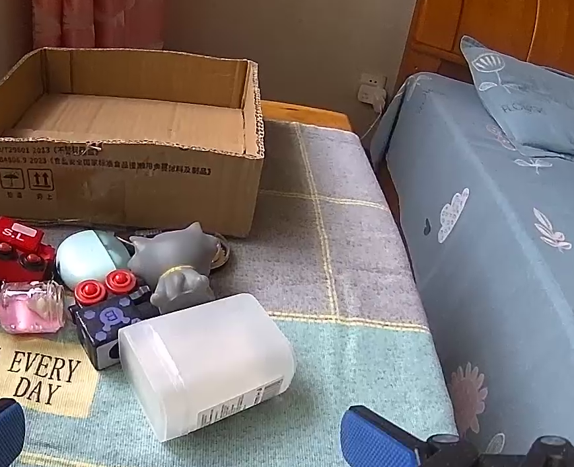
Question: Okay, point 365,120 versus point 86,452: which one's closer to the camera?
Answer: Point 86,452

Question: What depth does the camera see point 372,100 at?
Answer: 155.9 centimeters

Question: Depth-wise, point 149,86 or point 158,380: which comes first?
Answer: Point 158,380

